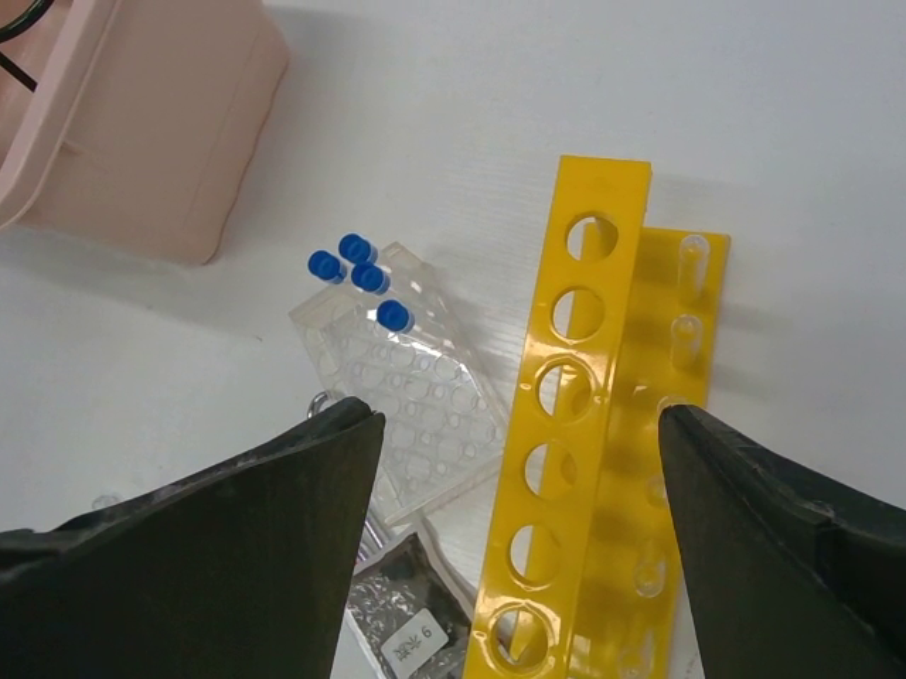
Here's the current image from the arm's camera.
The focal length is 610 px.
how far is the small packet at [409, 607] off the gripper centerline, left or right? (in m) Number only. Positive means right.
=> -0.059
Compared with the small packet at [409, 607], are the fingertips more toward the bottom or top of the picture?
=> top
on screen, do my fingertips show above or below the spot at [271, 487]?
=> above
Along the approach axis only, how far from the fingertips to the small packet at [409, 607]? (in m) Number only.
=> 0.014
